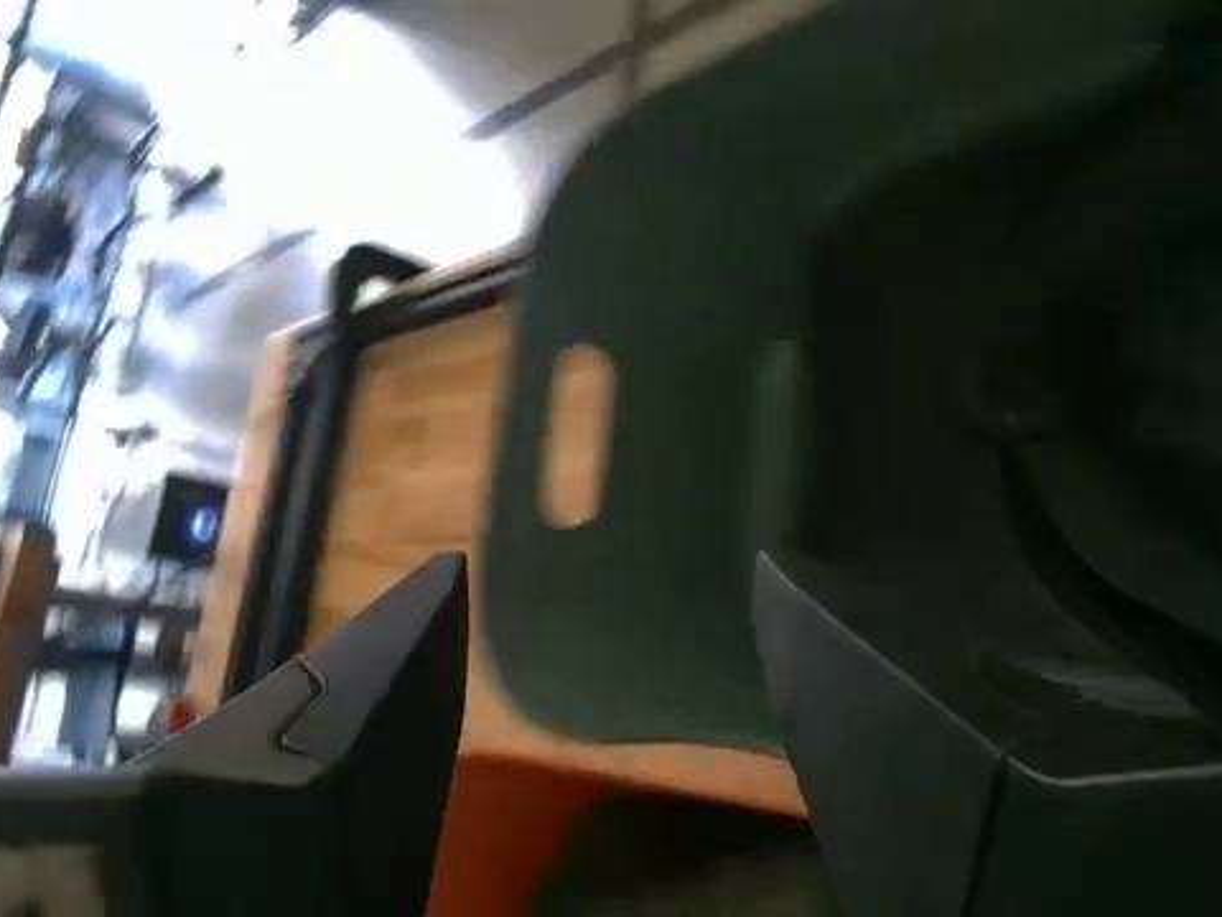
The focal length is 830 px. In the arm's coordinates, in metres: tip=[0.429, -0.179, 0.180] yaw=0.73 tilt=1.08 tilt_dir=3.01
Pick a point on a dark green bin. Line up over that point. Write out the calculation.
Dark green bin: pixel (627, 587)
Going straight down, the gripper lands at: (1118, 695)
Error right in the picture ~ -0.118 m
Error up in the picture ~ 0.040 m
Picture right, in the arm's axes = (cos(yaw), sin(yaw)) = (cos(0.73), sin(0.73)) = (0.745, 0.667)
Picture up, in the arm's axes = (-sin(yaw), cos(yaw)) = (-0.667, 0.745)
Move = error right * picture right + error up * picture up = -0.118 * (0.745, 0.667) + 0.040 * (-0.667, 0.745) = (-0.115, -0.049) m
Target = tip + move = (0.429, -0.179) + (-0.115, -0.049) = (0.314, -0.228) m
Distance to move = sqrt((-0.115)**2 + (-0.049)**2) = 0.125 m
Lined up to begin with (within 0.02 m)? 0.125 >= 0.02, so no
